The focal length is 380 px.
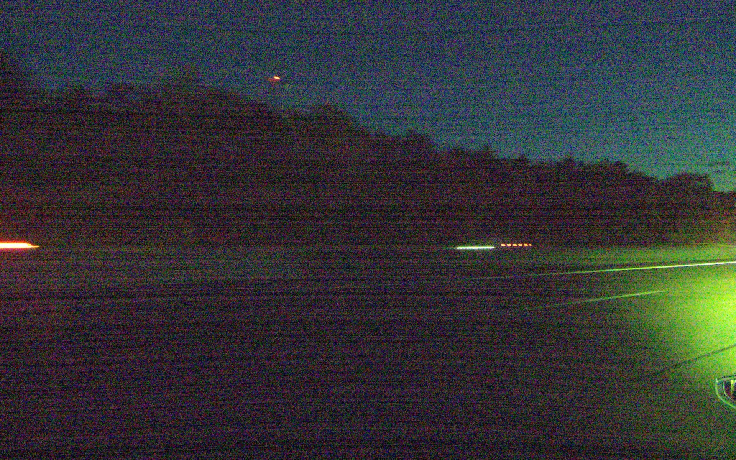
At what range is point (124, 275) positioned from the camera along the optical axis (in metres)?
8.87

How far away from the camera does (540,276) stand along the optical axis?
1302cm

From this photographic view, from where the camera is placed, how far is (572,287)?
10.5 m

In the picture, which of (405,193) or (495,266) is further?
(405,193)

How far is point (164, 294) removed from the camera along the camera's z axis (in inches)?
320

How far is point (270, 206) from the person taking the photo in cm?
3182

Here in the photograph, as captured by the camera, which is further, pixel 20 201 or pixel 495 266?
pixel 20 201

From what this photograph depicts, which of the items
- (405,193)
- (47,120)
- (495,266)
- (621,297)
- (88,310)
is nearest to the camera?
(88,310)

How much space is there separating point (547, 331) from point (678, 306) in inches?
176

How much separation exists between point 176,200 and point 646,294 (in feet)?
99.3

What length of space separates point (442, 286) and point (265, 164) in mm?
27171

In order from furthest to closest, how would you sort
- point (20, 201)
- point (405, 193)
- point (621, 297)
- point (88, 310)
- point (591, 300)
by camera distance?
point (405, 193) > point (20, 201) > point (621, 297) > point (591, 300) > point (88, 310)

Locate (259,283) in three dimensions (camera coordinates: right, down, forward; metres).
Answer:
(-3.00, 1.32, 10.17)

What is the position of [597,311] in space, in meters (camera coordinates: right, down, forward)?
(4.46, 1.49, 7.42)

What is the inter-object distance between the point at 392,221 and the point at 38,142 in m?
28.0

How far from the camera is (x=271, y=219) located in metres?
33.5

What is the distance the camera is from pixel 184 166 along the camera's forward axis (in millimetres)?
30839

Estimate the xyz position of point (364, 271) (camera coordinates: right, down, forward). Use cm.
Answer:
(-20, 118, 1212)

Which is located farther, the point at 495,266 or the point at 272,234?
the point at 272,234

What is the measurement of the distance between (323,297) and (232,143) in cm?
2617

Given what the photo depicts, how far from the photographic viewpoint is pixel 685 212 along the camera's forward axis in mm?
72139

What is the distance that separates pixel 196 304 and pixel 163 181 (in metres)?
24.6

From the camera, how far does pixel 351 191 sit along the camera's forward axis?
38.2m
